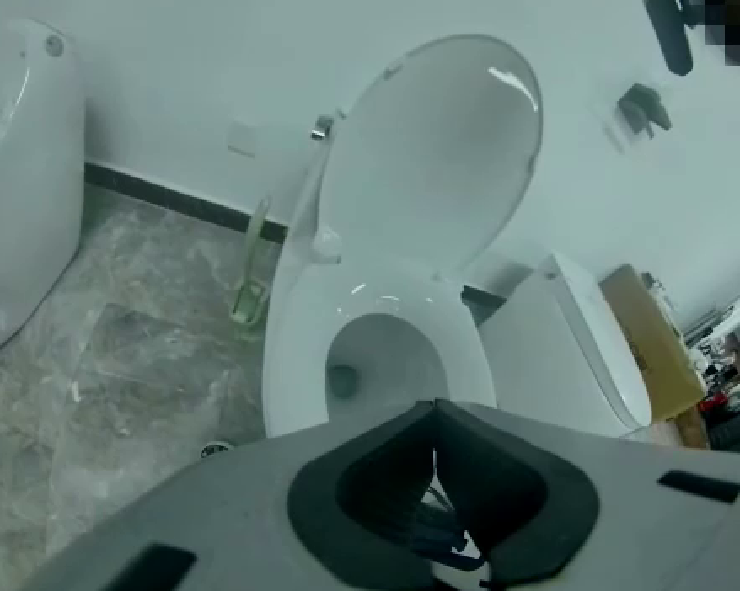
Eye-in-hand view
am i right that the lid seen at (444, 164) is further from camera than point (332, 229)
True or false? -> False.
Verify: point (597, 244) has smaller depth from the camera than point (440, 118). True or false? -> False.
Point (531, 83) — depth? Round it. Spell it out. -> Twenty-seven centimetres.
which is deeper point (410, 98) or point (336, 480) -> Point (410, 98).
